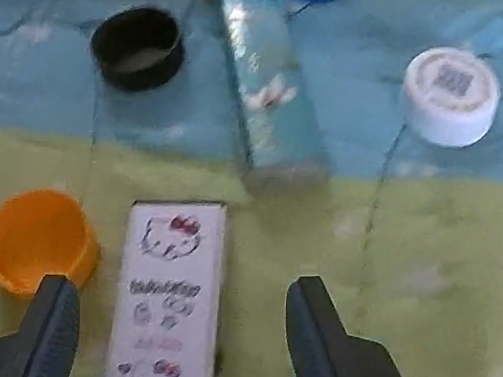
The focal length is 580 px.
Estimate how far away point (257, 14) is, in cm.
18.6
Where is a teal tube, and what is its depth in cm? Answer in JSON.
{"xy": [271, 90], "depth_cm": 16.4}
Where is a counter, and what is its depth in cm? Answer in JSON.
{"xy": [477, 321], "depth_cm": 12.6}
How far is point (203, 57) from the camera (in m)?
0.190
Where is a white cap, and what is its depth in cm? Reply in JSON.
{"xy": [452, 83], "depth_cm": 15.6}
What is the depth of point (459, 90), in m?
0.154
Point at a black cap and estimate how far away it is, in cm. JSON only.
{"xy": [137, 47], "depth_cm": 19.1}
